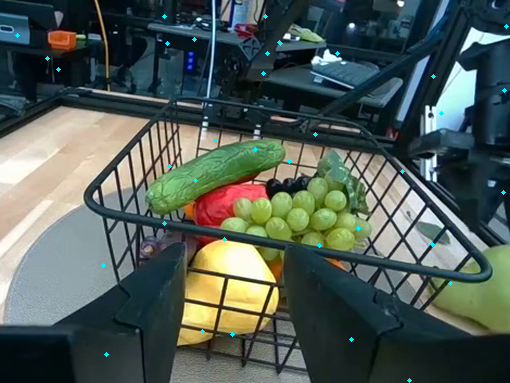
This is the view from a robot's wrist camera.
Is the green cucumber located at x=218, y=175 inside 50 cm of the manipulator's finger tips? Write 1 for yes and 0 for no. 1
